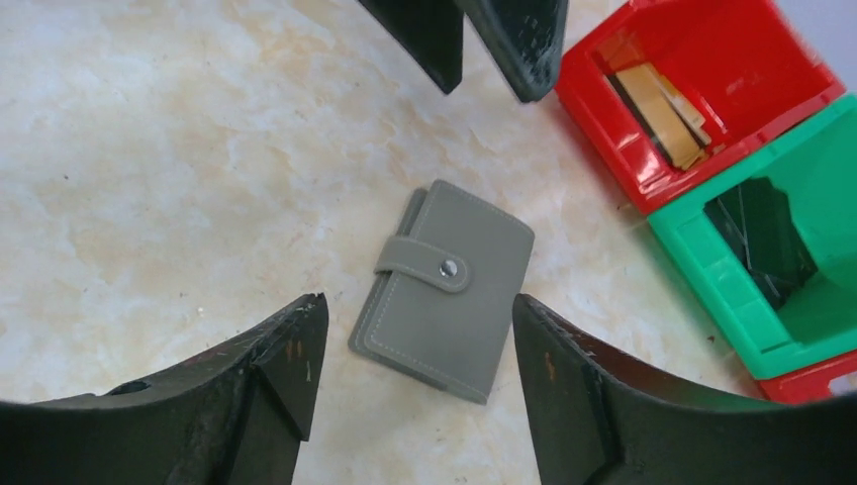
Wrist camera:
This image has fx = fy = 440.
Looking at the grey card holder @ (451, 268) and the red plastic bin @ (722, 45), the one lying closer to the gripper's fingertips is the grey card holder.
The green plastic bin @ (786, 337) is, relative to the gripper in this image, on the right.
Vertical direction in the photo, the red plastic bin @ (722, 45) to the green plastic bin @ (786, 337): down.
